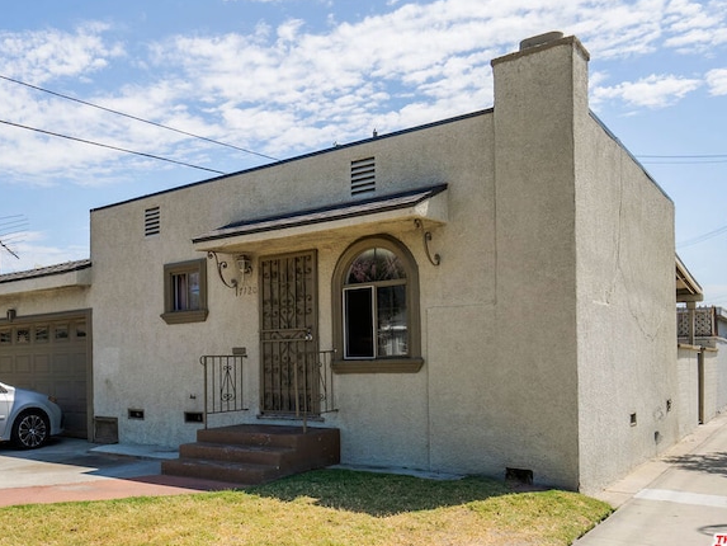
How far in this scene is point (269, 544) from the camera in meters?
5.68

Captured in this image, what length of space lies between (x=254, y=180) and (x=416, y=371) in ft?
14.0

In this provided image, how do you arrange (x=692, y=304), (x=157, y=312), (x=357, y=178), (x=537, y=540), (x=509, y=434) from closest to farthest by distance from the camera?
1. (x=537, y=540)
2. (x=509, y=434)
3. (x=357, y=178)
4. (x=157, y=312)
5. (x=692, y=304)

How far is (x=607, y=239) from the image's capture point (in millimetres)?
9021

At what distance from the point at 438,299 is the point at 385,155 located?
2.18 meters

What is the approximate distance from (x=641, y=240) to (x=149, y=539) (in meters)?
8.54

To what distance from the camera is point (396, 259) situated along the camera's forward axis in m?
9.27

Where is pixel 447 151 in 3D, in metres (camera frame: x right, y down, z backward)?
(1.08, -1.56, -8.85)

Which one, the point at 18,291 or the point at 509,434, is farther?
the point at 18,291

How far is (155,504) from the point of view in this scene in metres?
7.16

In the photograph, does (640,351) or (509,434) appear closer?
(509,434)

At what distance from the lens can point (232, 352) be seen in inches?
430

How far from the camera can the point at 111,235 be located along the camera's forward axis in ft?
43.3

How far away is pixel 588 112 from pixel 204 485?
6.51 m

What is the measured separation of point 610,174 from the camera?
9293mm

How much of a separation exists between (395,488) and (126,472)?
423 centimetres

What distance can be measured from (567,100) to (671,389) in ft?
22.9

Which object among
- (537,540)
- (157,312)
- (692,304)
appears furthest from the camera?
(692,304)

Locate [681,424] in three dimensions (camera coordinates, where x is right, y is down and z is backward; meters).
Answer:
(6.22, 2.96, -13.34)

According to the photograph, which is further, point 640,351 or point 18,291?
point 18,291

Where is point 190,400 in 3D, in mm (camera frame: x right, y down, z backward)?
(-2862, 2116, -11446)

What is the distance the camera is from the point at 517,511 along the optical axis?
6.68 metres

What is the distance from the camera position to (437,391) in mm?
8656
